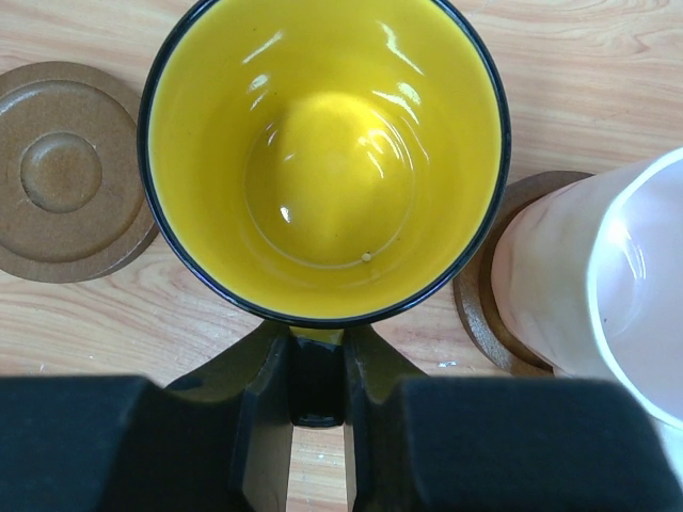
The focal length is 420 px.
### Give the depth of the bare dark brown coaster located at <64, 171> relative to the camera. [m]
0.208

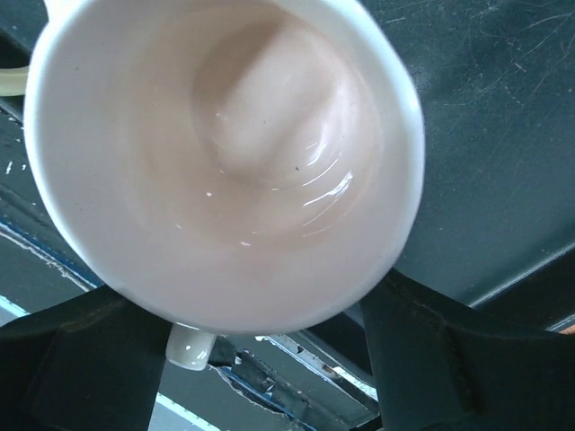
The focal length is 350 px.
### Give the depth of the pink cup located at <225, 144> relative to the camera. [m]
0.132

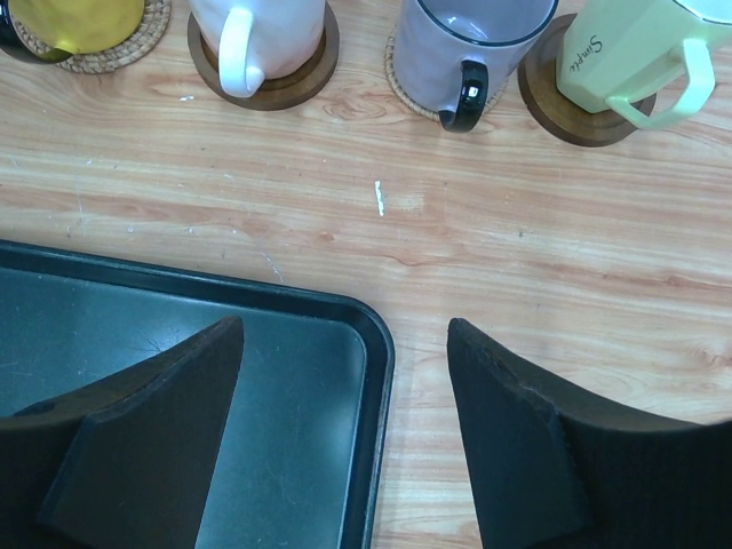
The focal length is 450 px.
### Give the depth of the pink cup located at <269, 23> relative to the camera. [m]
0.254

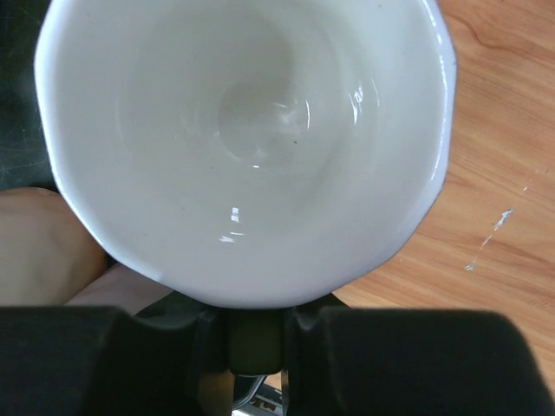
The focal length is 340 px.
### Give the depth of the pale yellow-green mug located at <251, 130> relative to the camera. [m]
0.108

